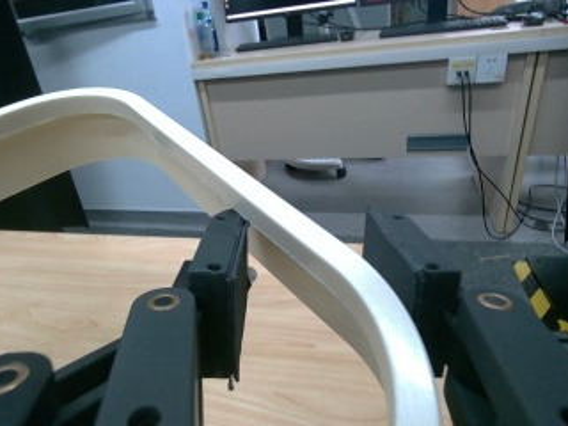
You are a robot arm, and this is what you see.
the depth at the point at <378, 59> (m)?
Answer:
Close to 1.292 meters.
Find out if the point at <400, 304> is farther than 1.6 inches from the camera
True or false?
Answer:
True.
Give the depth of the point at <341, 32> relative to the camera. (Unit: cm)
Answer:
152.4 centimeters or so.
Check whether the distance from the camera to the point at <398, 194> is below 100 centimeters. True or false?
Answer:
False.
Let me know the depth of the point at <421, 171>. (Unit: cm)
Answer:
Looks like 205.7 centimeters.
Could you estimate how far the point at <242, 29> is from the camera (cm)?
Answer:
The depth is 194.0 centimeters.
